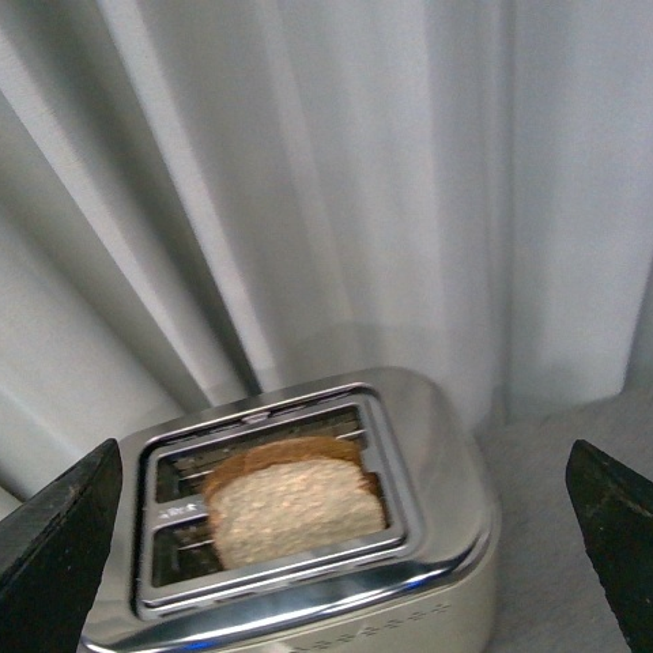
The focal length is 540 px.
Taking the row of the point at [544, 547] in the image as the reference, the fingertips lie above it.
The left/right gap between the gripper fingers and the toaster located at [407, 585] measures 5.1 centimeters right.
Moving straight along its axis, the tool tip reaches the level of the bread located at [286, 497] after 13.7 centimeters.
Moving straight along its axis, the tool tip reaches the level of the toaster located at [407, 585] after 9.3 centimeters.
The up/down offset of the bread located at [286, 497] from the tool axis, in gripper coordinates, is 15.8 centimeters down.
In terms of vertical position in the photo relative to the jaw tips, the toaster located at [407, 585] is further down.
